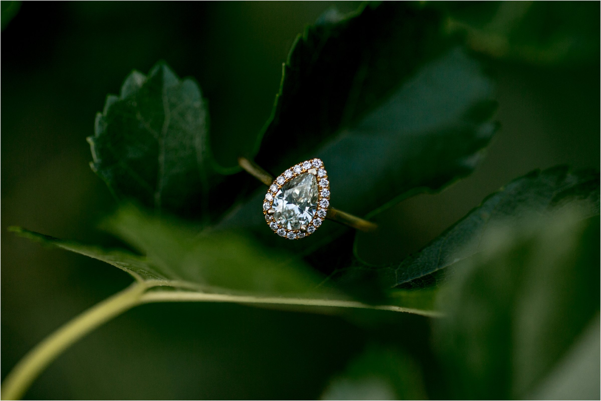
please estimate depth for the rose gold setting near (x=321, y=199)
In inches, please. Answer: 3.6 in
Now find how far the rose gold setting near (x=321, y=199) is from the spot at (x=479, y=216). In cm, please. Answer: 2.6 cm
